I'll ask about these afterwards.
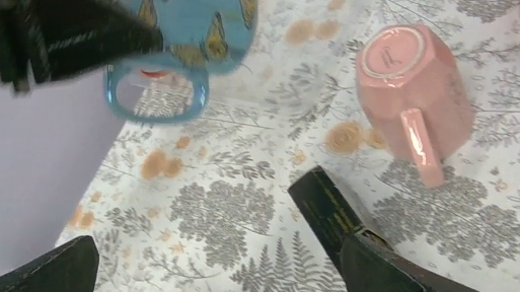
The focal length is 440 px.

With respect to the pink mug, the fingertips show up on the left side of the frame.
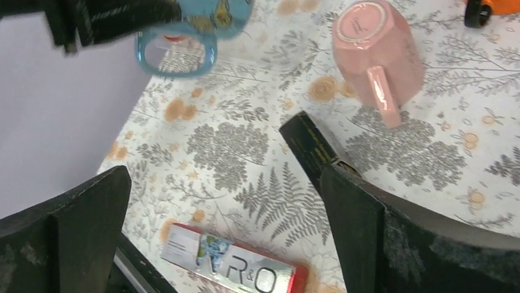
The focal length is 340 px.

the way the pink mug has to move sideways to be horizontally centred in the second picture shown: left.
